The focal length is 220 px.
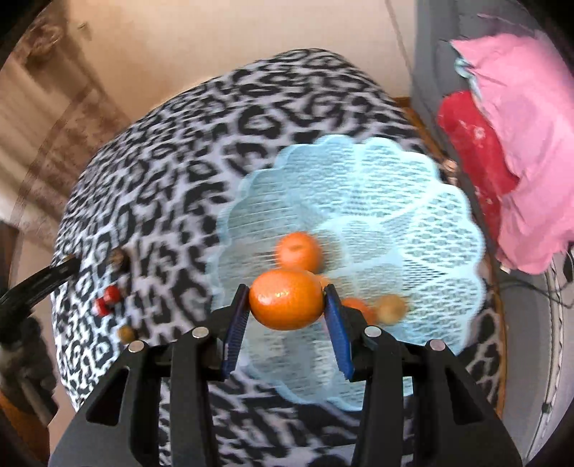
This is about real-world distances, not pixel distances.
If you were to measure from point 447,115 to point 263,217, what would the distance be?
1134 mm

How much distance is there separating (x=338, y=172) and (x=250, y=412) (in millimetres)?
252

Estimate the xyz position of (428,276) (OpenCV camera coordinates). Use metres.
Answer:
(0.128, 0.036, 0.164)

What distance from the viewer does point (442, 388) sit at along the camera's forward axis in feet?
0.136

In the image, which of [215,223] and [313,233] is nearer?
[313,233]

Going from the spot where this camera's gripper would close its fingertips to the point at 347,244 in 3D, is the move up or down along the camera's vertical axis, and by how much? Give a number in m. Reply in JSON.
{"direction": "up", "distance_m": 0.028}

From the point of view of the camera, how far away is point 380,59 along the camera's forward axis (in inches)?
32.47

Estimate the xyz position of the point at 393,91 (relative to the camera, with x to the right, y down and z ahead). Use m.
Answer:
(0.671, -0.883, 1.021)

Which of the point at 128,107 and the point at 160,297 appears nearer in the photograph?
the point at 160,297

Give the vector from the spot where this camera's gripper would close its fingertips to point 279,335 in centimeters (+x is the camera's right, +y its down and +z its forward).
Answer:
(-0.5, 4.4, 3.6)

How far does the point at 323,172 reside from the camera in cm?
20.0

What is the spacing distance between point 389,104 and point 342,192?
0.179 meters

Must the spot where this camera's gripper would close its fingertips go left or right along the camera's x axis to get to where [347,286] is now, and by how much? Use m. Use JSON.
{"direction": "right", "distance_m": 0.056}

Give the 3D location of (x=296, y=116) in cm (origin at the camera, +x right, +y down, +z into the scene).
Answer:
(1.7, -16.1, 26.7)

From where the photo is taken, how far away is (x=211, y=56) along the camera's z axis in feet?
2.516

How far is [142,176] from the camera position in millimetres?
302

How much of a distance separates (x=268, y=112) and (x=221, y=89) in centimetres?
15.0

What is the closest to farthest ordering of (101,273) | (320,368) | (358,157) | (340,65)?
(320,368) → (358,157) → (101,273) → (340,65)

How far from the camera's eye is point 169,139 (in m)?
0.321

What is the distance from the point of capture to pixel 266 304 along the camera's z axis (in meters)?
0.101

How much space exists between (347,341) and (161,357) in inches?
2.70

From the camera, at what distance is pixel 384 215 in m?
0.198

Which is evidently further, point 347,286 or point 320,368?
point 347,286

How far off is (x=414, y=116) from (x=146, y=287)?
152.1 cm

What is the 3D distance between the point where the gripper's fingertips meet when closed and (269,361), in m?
0.060

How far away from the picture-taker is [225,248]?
176 millimetres

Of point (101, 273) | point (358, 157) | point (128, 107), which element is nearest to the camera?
point (358, 157)
